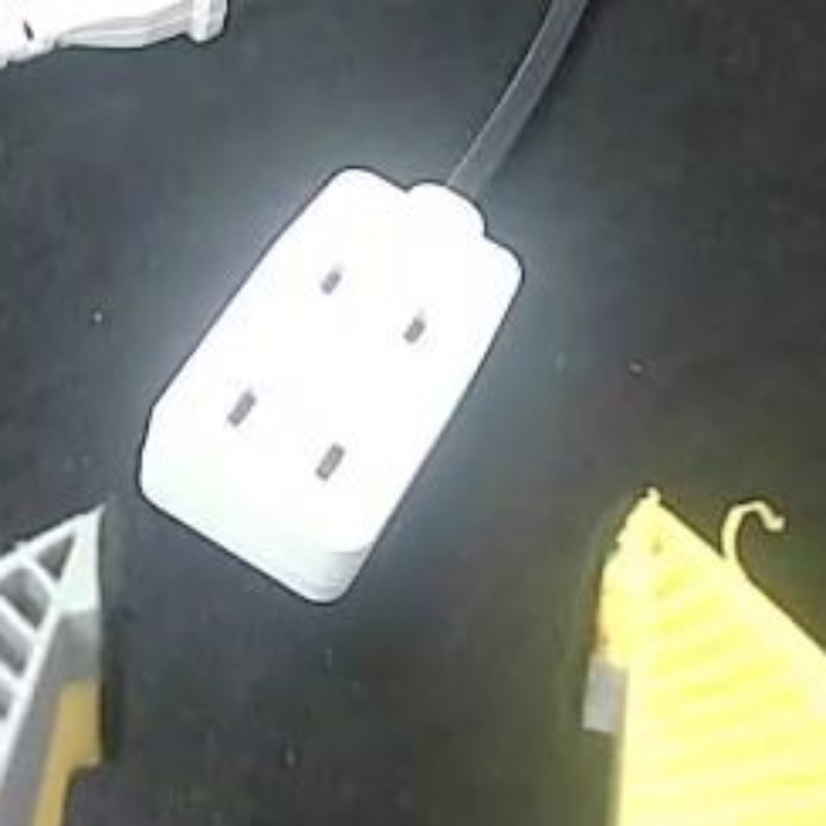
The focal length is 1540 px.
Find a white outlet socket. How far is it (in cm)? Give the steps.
Pixel: (336, 370)
Endpoints: (227, 304), (442, 432)
Apparent span = sqrt((442 - 227)^2 + (432 - 304)^2) = 250 px
Physical span ≈ 3.0 cm
Distance from the camera = focal length * physical span / apparent span = 1540 * 3.0 / 250 = 18.5 cm
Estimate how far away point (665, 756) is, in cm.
9.9
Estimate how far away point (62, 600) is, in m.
0.113
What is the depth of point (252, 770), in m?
0.179
